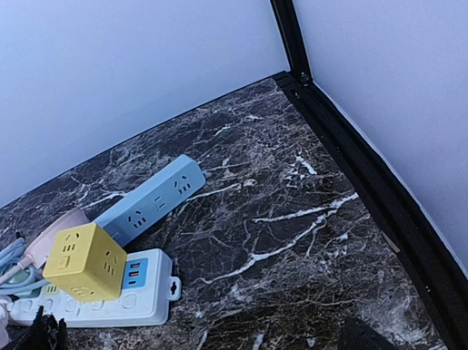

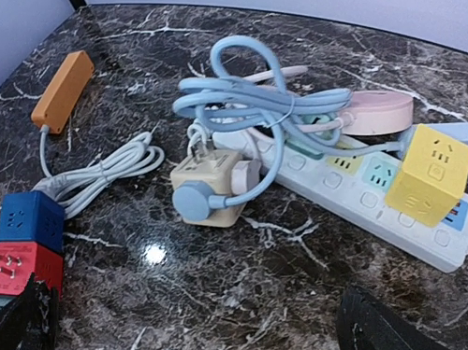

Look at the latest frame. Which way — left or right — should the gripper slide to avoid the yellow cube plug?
left
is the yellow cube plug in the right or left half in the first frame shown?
left
